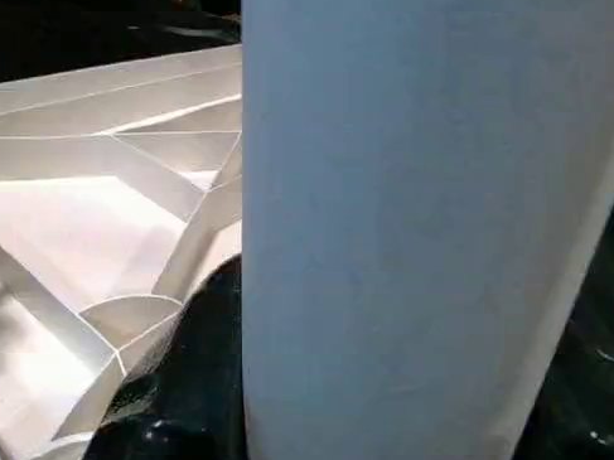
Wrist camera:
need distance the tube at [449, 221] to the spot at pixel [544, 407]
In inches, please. ~1.3 inches
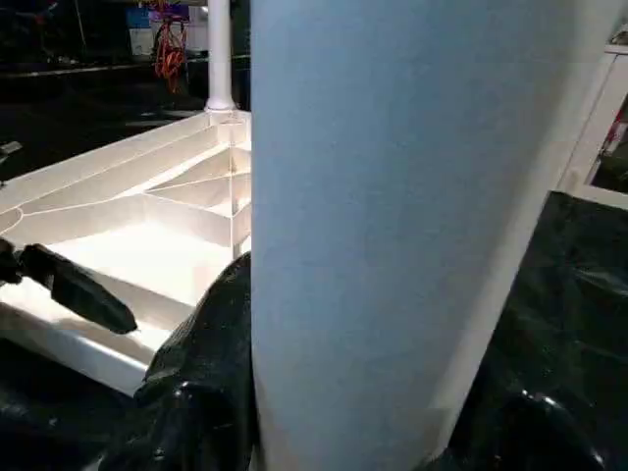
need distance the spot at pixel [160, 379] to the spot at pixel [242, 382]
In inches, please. ~0.6 inches
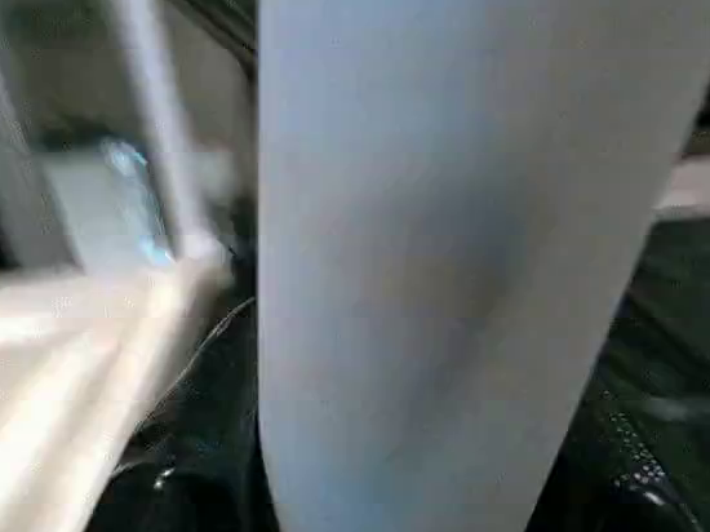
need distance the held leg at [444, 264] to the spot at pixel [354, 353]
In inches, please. ~0.6 inches
